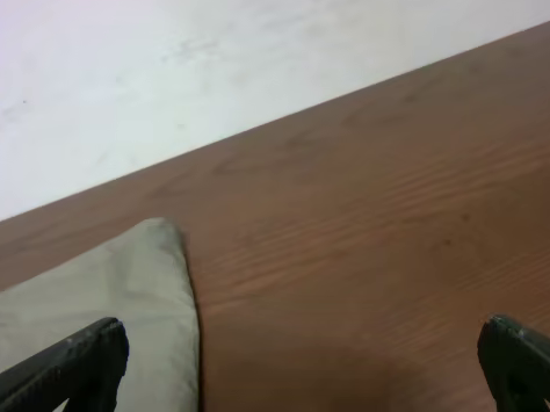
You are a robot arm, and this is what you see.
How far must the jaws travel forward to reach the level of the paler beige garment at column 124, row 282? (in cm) About 20.2 cm.
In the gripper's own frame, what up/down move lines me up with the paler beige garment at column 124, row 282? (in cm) 14.1 cm down.
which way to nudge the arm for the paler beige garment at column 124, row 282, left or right Left.
